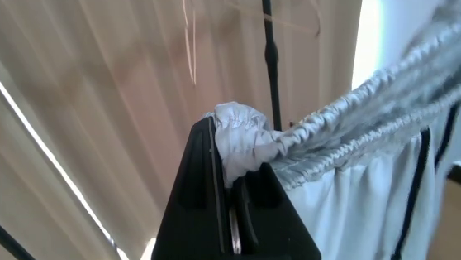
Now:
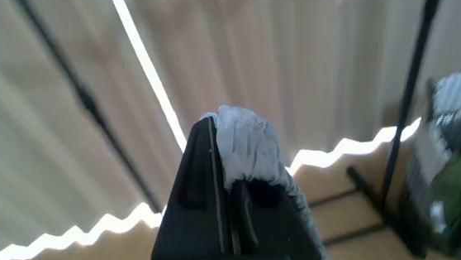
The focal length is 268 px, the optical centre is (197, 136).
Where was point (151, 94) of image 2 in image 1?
[48, 166]
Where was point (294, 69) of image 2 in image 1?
[189, 121]
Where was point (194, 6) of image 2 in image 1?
[82, 76]
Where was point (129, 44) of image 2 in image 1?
[15, 119]
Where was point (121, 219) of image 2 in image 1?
out of view
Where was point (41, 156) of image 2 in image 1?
out of view
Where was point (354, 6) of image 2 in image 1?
[226, 65]
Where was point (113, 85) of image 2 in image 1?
[1, 163]
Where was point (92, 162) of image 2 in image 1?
out of view
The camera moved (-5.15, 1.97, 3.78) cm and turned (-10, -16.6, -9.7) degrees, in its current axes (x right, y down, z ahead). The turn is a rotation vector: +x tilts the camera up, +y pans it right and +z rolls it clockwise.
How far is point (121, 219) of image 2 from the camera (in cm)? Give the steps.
In image 1: out of view, so can't triangulate
Depth ≈ 123.8 cm
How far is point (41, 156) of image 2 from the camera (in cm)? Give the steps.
In image 1: out of view, so can't triangulate
Depth ≈ 97.3 cm
